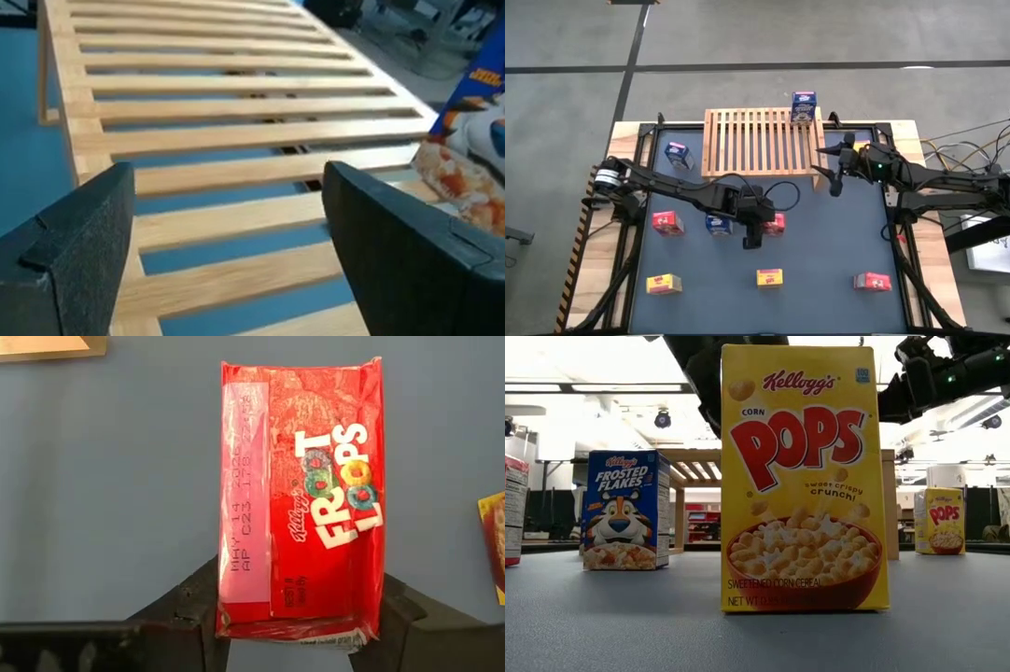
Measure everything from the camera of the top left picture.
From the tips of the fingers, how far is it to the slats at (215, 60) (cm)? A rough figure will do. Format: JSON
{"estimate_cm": 20}
